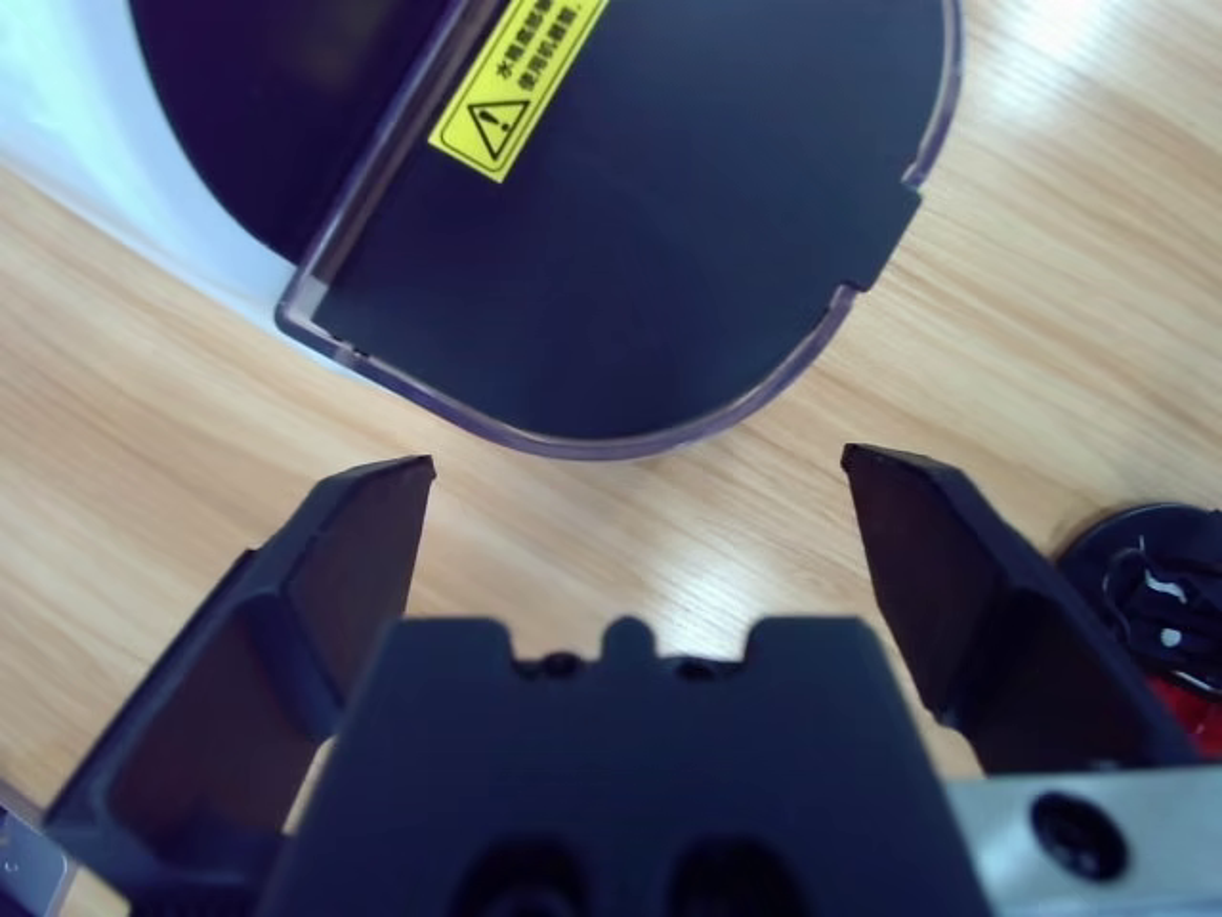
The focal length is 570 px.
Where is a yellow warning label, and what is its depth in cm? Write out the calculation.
Location: (485, 125)
Endpoints: (481, 50), (554, 93)
Span in the image = √((554 - 481)² + (93 - 50)²) = 85 px
Real span ≈ 1.2 cm
Distance from the camera = focal length × real span / span in the image = 570 × 1.2 / 85 = 8.0 cm
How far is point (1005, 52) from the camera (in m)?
0.241
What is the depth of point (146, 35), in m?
0.049
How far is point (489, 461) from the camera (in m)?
0.250
